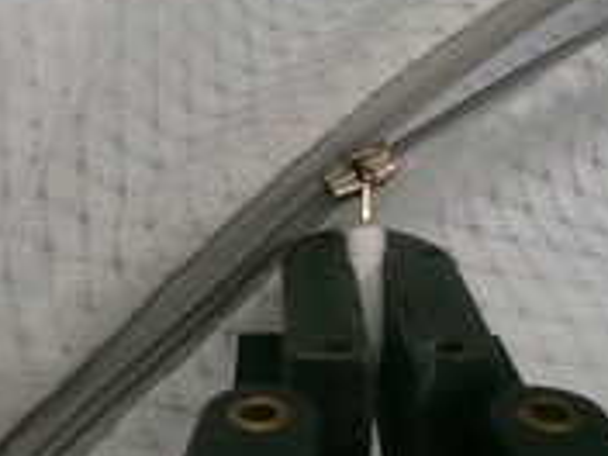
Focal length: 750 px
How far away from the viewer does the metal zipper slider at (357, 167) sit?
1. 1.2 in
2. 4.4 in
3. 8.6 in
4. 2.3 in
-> 2.
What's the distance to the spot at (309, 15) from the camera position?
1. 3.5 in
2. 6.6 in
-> 2.
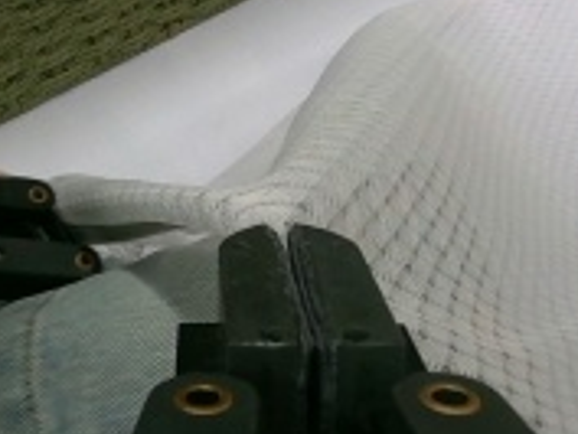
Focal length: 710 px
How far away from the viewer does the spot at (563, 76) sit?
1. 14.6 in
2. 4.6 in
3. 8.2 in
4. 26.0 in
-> 1.
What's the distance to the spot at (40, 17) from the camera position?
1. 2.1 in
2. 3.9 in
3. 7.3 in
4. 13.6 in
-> 4.
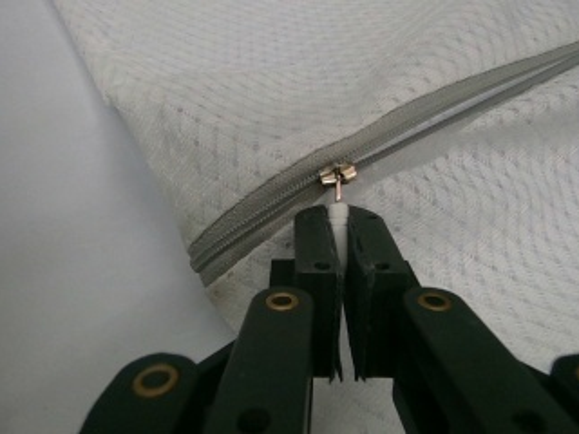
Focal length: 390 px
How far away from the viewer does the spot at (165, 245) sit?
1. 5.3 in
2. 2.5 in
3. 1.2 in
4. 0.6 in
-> 1.
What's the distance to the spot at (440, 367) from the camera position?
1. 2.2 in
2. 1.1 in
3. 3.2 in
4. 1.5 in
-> 1.
